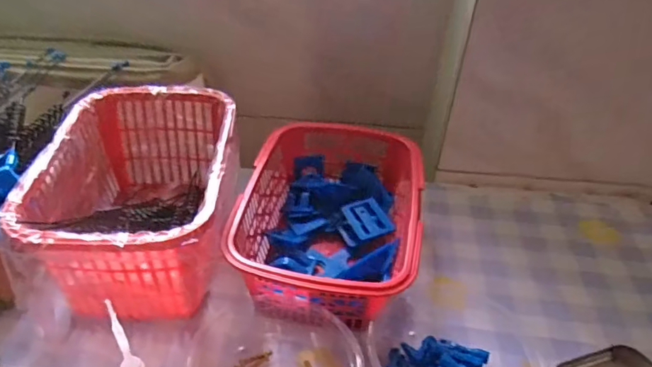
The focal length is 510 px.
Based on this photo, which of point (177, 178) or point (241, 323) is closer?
point (241, 323)

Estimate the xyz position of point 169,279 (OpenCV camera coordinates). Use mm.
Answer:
(-118, 72, 366)

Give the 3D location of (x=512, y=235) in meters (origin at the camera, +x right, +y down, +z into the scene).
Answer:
(0.179, 0.052, 0.515)

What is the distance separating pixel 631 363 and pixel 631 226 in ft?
0.60

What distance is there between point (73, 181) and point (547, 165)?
18.86 inches

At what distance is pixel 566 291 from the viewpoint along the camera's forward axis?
460 millimetres

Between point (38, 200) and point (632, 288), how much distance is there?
1.665 feet

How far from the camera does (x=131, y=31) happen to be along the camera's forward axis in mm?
820

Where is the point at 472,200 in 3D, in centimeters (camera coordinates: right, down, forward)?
(15.4, 2.0, 56.3)

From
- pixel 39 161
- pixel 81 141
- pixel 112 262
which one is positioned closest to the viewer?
pixel 112 262

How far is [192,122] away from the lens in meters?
0.51

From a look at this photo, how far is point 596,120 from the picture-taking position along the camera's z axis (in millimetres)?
561

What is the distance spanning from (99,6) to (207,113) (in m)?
0.42

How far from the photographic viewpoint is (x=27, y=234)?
0.32 m

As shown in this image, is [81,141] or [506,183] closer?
[81,141]

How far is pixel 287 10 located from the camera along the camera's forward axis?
2.066ft

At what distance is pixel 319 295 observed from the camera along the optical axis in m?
0.37

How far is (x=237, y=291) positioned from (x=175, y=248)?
0.12 m

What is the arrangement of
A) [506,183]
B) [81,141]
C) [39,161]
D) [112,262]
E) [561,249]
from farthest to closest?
[506,183]
[561,249]
[81,141]
[39,161]
[112,262]

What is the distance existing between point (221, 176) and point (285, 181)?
0.14 metres

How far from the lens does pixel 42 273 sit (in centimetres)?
34.0

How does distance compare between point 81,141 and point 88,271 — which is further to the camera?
point 81,141

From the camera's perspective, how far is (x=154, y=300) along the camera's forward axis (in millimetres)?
374
